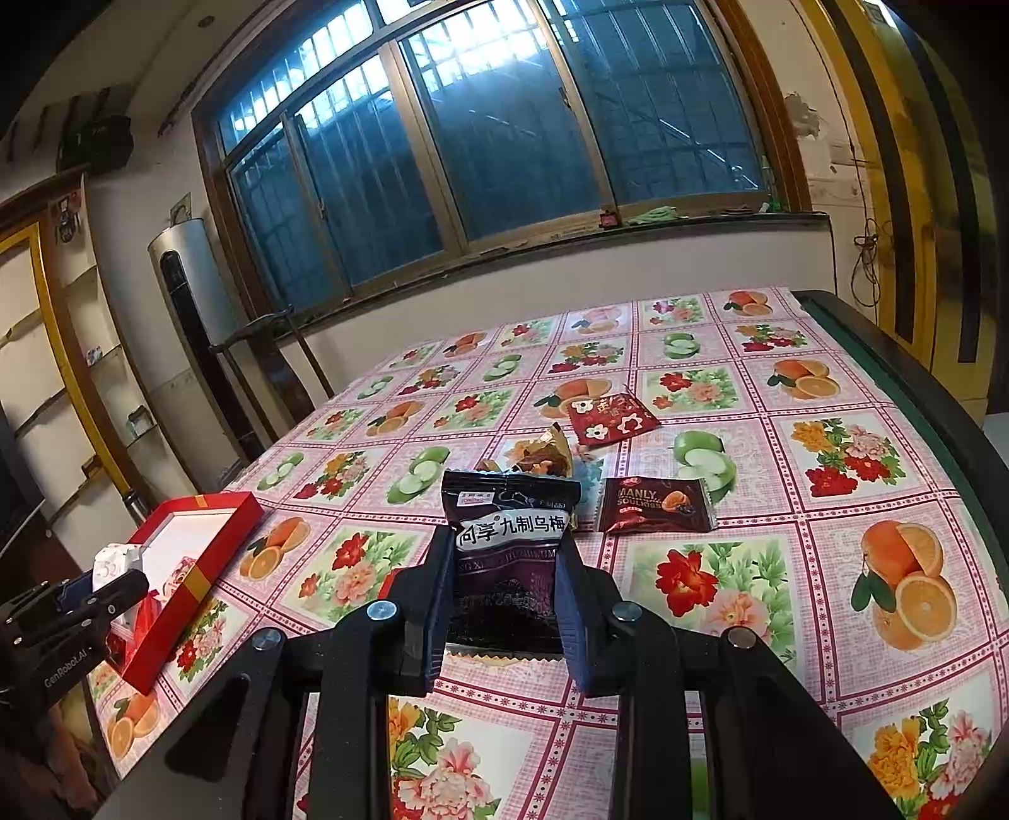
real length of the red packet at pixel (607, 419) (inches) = 2.6
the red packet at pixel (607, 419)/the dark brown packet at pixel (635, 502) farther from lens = red packet
